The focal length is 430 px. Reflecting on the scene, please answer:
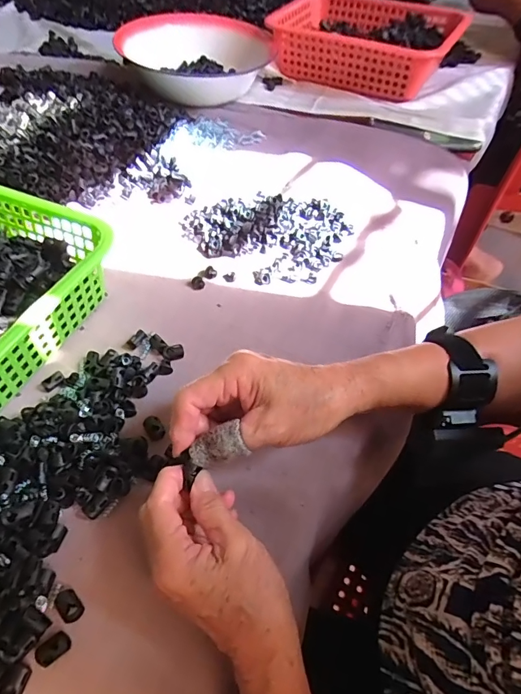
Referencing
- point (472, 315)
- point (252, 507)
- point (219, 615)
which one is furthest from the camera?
point (472, 315)

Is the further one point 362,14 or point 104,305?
point 362,14

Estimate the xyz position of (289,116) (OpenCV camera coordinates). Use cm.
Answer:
(4.6, -37.7, 74.5)

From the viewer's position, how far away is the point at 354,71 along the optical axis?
808mm

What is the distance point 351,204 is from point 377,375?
0.328 metres

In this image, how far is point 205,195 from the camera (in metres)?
0.577

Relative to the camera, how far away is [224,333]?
0.438 meters

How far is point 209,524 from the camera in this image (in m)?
0.258

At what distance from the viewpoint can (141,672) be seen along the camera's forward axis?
252 mm

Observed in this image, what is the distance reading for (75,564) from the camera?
292 millimetres

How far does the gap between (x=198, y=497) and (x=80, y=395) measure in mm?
161

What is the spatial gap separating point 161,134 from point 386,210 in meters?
0.350

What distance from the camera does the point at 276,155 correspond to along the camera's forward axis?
665 mm

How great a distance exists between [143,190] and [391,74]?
496 mm

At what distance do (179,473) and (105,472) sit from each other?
0.074 m

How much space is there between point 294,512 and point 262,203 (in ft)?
1.292

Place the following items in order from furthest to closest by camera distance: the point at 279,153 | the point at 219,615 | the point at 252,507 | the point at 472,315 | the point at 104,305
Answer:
the point at 472,315 → the point at 279,153 → the point at 104,305 → the point at 252,507 → the point at 219,615

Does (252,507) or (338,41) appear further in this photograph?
(338,41)

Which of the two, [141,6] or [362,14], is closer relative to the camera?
[362,14]

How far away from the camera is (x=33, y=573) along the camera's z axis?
0.896 ft

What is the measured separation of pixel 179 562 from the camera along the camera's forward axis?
23.3 cm

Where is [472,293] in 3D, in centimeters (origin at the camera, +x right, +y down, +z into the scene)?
(37.1, -9.0, 77.6)

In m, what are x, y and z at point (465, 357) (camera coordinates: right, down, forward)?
(0.149, 0.009, 0.319)
